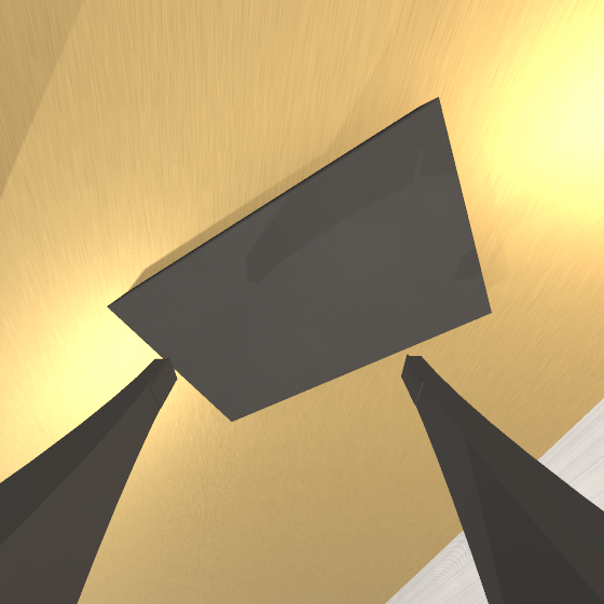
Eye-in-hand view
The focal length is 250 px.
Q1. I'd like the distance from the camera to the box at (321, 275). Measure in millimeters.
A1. Approximately 137 mm

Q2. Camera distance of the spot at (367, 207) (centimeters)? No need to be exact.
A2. Approximately 12 cm

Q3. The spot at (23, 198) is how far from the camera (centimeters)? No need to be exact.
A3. Approximately 14 cm

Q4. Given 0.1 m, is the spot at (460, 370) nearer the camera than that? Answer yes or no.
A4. No

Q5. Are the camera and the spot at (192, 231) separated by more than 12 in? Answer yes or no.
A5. No

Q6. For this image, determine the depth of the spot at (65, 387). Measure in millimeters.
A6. Approximately 201 mm

